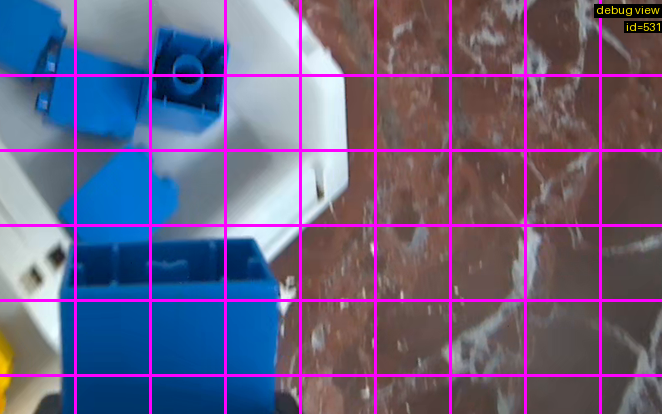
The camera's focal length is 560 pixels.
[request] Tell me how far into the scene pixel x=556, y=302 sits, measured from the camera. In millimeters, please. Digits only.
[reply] 344
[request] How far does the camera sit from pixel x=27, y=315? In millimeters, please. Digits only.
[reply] 225
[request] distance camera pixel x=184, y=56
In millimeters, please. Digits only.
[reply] 220
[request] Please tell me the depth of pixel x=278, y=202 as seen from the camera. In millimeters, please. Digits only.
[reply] 236
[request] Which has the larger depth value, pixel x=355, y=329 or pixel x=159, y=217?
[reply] pixel x=355, y=329
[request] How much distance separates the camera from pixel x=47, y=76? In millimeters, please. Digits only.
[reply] 223
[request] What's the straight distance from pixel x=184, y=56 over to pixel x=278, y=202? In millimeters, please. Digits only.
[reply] 68
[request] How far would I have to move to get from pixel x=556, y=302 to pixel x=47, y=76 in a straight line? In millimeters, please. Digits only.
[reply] 277
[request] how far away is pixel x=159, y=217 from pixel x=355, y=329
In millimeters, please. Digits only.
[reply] 116
